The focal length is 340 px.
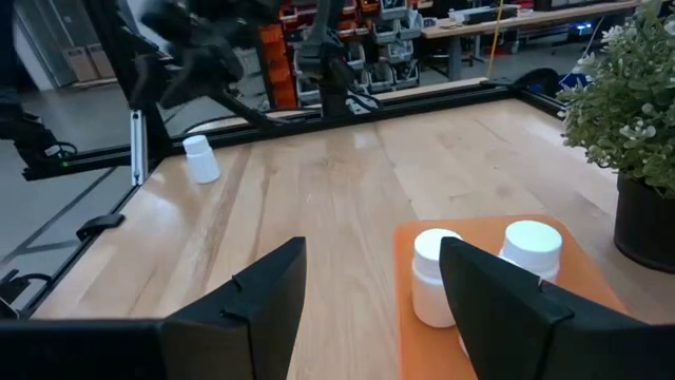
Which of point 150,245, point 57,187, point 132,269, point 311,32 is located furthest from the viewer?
point 57,187

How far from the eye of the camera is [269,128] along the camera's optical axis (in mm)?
671

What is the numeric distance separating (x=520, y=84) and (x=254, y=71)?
220.6 centimetres

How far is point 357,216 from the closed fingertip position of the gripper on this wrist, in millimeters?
302

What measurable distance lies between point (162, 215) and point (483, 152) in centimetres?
47.4

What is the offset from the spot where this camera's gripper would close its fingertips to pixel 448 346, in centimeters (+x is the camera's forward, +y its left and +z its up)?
(14.3, -7.1, -9.6)

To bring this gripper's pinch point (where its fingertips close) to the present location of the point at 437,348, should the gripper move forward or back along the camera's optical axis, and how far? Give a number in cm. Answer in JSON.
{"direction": "forward", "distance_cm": 14.3}

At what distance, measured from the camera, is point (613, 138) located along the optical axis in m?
0.234

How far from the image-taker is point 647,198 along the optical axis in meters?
0.259

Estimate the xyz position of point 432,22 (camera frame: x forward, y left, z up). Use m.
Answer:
(2.294, -0.638, 1.149)

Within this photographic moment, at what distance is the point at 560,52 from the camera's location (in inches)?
147.01

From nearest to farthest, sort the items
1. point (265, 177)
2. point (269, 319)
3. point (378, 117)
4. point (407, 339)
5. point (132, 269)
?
point (269, 319), point (407, 339), point (132, 269), point (265, 177), point (378, 117)

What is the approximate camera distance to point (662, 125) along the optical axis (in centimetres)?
21.2

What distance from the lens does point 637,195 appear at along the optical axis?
0.265m

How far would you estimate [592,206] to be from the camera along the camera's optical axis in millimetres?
366

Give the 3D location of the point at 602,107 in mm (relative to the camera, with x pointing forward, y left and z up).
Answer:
(238, -187, 60)

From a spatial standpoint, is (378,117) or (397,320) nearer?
(397,320)

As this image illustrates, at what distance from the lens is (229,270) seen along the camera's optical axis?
36.1cm

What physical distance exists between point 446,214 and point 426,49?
211.1 centimetres

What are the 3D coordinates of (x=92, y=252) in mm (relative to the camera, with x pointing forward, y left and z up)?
(425, 311, -76)

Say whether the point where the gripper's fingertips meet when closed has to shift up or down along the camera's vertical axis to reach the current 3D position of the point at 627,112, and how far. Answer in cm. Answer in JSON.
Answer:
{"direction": "up", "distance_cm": 7.3}

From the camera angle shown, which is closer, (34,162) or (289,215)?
(289,215)

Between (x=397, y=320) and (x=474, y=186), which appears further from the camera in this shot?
(x=474, y=186)

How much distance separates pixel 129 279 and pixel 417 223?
1.066ft

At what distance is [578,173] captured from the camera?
0.422 m

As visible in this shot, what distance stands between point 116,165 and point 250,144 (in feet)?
0.898

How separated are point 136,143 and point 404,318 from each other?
0.564 m
